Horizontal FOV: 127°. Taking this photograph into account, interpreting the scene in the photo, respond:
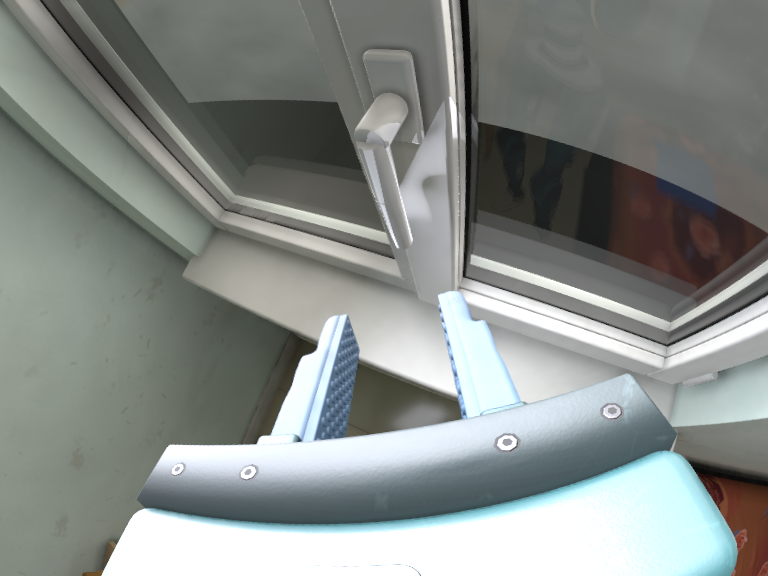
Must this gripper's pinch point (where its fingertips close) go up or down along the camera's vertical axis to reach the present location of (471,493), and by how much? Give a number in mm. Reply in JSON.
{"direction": "down", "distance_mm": 16}

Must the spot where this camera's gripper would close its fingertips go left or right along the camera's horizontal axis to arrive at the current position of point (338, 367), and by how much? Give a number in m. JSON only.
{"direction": "left", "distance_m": 0.022}

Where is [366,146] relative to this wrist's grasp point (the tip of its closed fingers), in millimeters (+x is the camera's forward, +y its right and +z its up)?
(23, -15, 92)

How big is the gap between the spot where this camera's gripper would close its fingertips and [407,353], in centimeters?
43.1

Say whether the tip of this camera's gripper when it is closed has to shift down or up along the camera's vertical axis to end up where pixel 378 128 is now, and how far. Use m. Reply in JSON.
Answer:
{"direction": "up", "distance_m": 0.099}

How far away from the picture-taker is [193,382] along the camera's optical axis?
1056 mm

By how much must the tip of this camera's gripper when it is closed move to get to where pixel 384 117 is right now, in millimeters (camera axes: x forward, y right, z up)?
(18, -6, 107)

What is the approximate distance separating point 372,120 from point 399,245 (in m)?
0.124

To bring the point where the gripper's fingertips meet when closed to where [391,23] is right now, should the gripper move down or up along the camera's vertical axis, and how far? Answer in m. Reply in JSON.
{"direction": "up", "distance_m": 0.151}

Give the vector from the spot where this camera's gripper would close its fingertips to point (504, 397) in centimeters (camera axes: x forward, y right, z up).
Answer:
(-7.2, 2.4, -1.2)

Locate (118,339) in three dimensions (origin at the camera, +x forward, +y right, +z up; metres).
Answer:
(0.732, -0.715, -0.139)

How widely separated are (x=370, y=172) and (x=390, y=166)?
0.040ft

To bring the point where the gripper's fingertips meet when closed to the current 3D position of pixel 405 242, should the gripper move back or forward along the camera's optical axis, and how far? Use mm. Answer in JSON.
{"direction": "forward", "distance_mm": 122}

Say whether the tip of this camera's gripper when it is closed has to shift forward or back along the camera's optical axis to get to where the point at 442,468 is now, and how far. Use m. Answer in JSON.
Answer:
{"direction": "back", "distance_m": 0.100}

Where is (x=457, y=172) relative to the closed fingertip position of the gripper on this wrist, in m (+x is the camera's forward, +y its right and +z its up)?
(0.104, 0.052, 0.106)

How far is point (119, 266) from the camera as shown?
2.263ft

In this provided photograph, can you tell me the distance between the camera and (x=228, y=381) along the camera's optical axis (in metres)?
1.245

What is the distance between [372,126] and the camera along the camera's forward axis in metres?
0.167

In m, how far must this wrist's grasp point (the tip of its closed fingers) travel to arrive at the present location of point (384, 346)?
0.439

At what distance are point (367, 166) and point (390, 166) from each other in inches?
0.53
